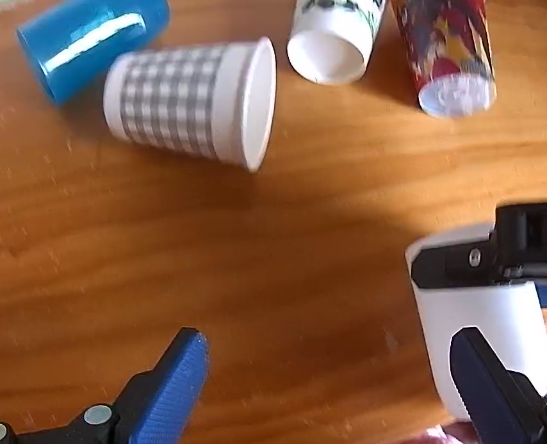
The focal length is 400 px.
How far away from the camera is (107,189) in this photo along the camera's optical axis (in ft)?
0.722

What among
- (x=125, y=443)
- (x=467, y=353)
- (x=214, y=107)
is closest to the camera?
(x=125, y=443)

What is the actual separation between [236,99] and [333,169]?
0.276 ft

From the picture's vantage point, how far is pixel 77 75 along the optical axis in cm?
22.1

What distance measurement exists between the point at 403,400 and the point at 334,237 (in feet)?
0.319

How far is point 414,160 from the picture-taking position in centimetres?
24.2

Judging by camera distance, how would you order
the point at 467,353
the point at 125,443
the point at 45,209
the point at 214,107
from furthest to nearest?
the point at 45,209, the point at 214,107, the point at 467,353, the point at 125,443

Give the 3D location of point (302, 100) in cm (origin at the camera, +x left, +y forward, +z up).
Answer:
(-1.8, 25.6, 8.2)

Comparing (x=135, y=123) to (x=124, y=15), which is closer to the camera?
(x=135, y=123)

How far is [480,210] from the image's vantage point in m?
0.232

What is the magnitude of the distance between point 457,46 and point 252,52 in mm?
135

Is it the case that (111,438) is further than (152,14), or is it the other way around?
(152,14)

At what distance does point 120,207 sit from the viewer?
0.708 feet

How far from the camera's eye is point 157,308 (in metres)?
0.195

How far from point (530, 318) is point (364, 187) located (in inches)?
4.95

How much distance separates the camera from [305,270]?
0.683ft

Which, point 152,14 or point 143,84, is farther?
point 152,14

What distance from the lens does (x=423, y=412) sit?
179 mm

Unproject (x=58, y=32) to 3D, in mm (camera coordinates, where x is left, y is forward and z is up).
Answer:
(140, 202, 119)

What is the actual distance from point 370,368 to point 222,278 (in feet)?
0.295

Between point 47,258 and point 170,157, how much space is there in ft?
0.312

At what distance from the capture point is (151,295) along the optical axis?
0.197m

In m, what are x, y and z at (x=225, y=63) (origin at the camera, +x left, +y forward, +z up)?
(0.024, 0.177, 0.075)
